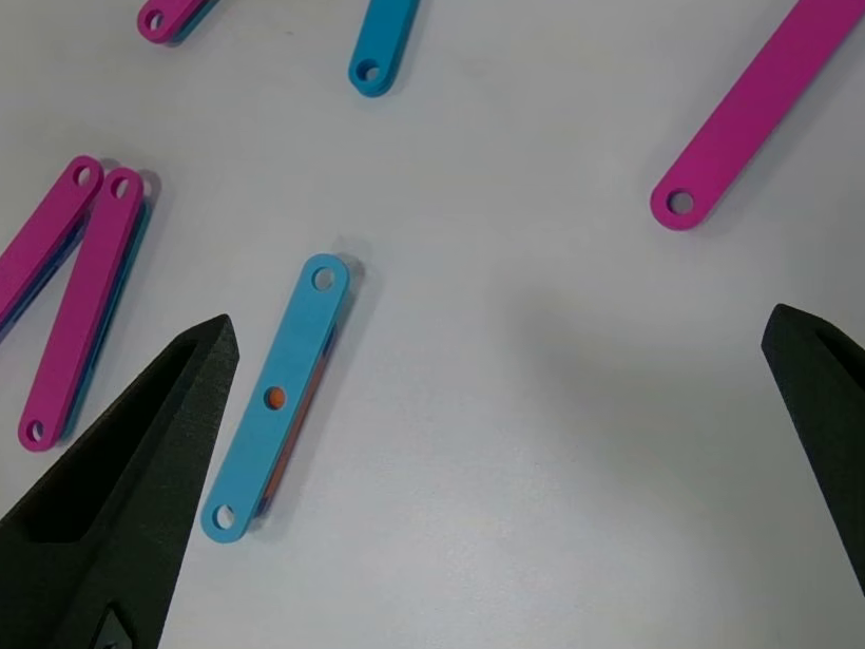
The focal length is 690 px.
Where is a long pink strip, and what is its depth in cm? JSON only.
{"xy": [112, 222], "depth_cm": 29.5}
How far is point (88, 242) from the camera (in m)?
0.298
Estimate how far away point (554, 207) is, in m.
0.259
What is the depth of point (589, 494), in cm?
24.3
